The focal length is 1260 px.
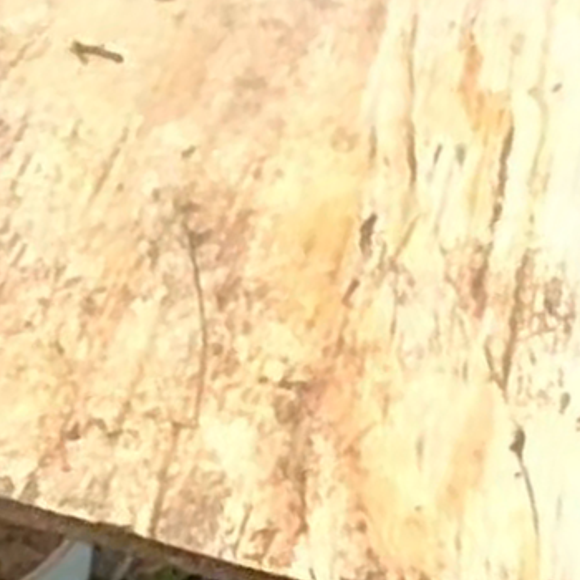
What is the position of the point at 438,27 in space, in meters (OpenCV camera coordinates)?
(0.053, -0.095, 0.460)

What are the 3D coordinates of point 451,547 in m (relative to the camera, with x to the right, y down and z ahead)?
(0.041, 0.066, 0.328)

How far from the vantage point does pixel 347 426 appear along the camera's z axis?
346mm

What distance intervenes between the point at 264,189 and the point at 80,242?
6.2 cm

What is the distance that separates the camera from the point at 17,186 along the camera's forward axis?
15.22 inches

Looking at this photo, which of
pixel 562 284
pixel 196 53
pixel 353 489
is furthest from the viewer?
pixel 196 53

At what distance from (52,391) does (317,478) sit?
7.5 cm

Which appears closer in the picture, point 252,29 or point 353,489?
point 353,489

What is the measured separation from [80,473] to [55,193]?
10.1 cm

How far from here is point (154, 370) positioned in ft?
1.144

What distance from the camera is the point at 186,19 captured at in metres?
0.446

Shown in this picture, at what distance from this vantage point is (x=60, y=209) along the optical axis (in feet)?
1.254

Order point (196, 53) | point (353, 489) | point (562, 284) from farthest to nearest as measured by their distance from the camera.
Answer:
point (196, 53), point (562, 284), point (353, 489)

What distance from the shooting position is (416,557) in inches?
12.77

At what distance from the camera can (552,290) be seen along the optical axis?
38.8cm

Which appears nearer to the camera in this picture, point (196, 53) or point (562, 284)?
point (562, 284)

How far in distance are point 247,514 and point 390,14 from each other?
21.4 cm

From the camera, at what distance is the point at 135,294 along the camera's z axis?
364 millimetres

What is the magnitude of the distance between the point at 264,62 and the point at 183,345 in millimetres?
125

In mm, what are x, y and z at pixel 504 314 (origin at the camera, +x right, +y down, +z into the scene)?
(63, 7, 380)

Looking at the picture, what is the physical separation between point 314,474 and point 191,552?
40 mm

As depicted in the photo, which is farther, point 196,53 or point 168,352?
point 196,53

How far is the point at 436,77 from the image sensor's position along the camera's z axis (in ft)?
1.456
